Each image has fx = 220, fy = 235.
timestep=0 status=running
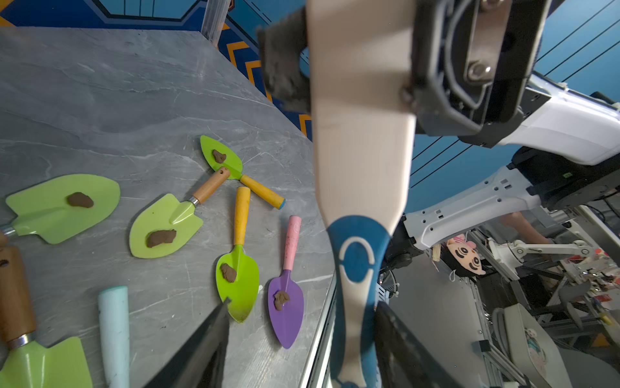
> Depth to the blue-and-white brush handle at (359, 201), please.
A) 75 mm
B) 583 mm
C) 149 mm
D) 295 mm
A
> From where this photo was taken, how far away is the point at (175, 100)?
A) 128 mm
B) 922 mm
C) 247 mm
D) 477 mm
D
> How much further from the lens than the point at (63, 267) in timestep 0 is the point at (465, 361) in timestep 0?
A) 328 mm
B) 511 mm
A
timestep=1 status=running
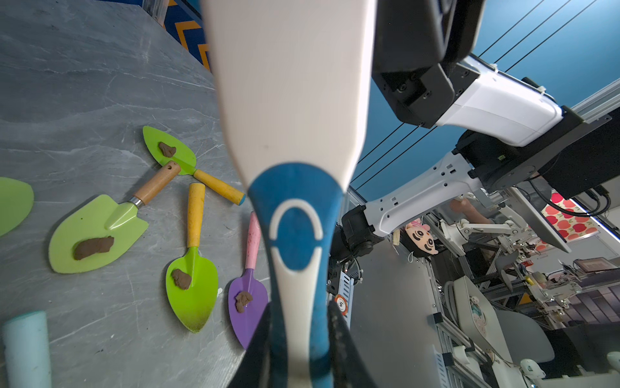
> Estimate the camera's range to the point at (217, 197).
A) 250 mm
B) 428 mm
B
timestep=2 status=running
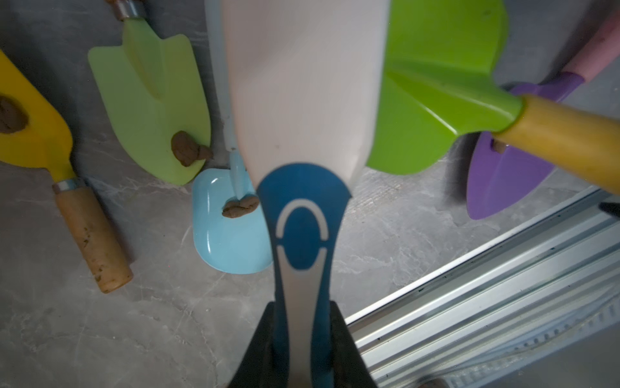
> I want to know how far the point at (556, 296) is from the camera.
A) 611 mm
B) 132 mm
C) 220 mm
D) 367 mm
C
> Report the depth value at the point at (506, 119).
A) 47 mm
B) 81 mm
B
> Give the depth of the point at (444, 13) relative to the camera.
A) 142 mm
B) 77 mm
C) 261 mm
B
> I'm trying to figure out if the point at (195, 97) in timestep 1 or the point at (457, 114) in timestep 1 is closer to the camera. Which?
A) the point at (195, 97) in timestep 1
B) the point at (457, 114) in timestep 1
B
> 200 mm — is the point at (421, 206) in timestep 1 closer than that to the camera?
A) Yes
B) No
B
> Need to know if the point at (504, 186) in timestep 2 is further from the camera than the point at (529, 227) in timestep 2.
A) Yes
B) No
B
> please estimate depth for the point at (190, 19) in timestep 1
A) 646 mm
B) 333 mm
A
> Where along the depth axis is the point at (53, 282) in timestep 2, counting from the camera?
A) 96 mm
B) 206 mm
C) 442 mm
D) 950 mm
B
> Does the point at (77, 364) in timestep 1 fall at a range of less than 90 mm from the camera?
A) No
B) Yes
A
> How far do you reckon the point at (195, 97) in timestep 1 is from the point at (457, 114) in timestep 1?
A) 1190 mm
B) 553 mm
B
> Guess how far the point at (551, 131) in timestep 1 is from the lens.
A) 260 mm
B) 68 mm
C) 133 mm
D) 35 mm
A
